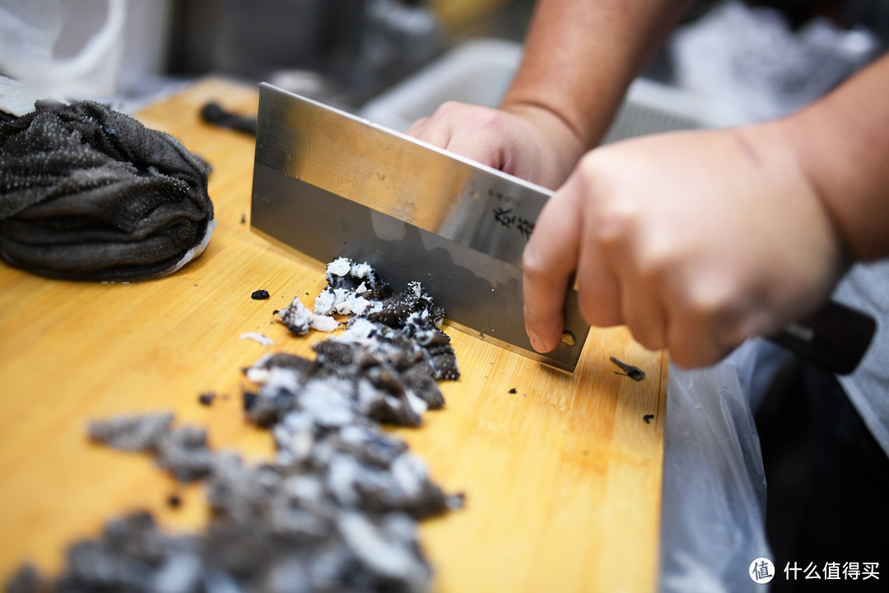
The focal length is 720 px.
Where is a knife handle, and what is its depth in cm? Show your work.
Location: (830, 337)
Opposite edges: (769, 339), (873, 334)
Apparent span = √((873 - 769)² + (339 - 334)²) = 104 px
Real span ≈ 4.0 cm
Distance = focal length · real span / apparent span = 720 · 4.0 / 104 = 27.7 cm
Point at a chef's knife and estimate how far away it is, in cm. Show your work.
Location: (437, 225)
Opposite edges: (259, 158), (846, 371)
Apparent span = √((846 - 259)² + (371 - 158)²) = 624 px
Real span ≈ 29.1 cm
Distance = focal length · real span / apparent span = 720 · 29.1 / 624 = 33.6 cm
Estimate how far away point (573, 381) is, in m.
0.33
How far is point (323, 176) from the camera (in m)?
0.34
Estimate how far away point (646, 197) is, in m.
0.25
